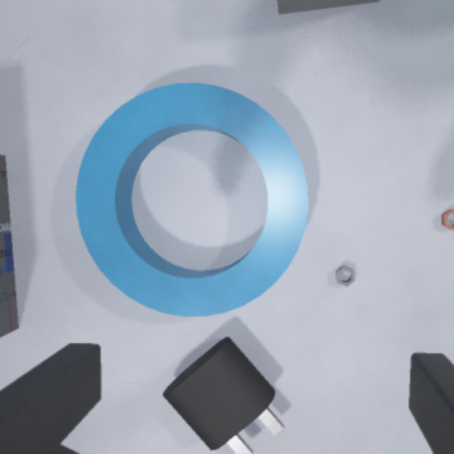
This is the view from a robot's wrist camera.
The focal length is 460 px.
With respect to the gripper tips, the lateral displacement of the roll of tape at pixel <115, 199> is 76 mm to the left.
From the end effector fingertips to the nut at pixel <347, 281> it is 116 mm.
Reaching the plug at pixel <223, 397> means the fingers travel 23 mm to the left, 47 mm down and 87 mm forward.
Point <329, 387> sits 127 mm from the gripper's fingertips.
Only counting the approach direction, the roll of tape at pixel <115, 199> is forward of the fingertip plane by 89 mm.
